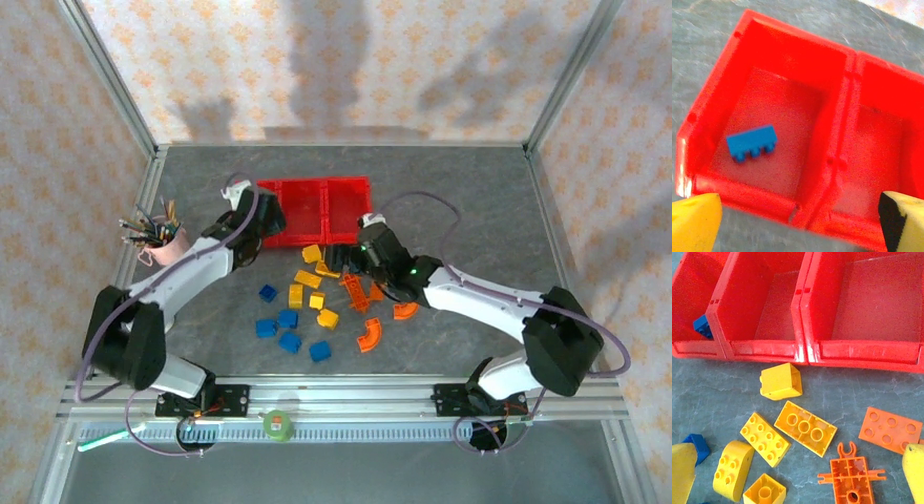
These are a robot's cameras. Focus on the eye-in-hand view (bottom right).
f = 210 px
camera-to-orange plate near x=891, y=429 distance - 7 inches
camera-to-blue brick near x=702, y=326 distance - 13 inches
